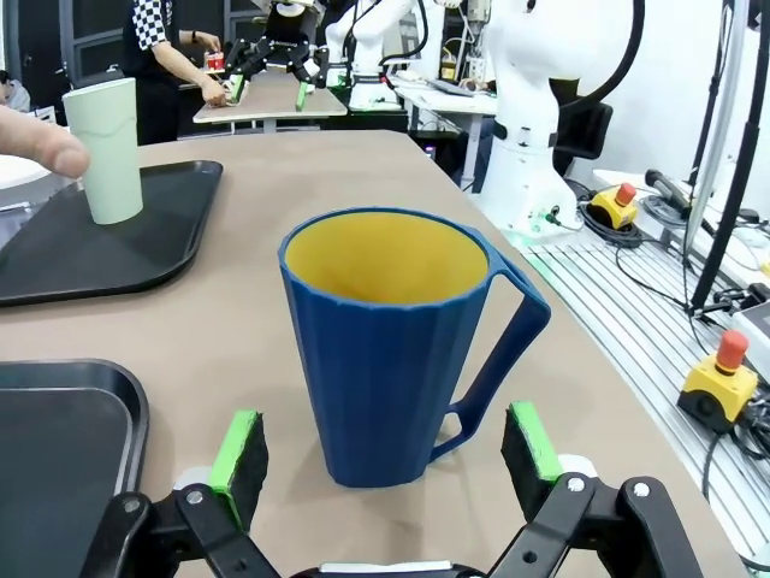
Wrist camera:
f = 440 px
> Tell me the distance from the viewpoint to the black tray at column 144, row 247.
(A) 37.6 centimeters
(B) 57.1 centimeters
A
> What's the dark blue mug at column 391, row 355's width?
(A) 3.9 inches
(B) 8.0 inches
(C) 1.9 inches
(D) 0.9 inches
A
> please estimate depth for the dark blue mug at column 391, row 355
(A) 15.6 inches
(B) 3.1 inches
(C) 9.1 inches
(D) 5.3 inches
D
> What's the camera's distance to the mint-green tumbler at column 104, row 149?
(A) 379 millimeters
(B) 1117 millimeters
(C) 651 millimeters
A
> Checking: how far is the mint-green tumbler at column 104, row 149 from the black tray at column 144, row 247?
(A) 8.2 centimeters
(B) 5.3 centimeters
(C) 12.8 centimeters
C
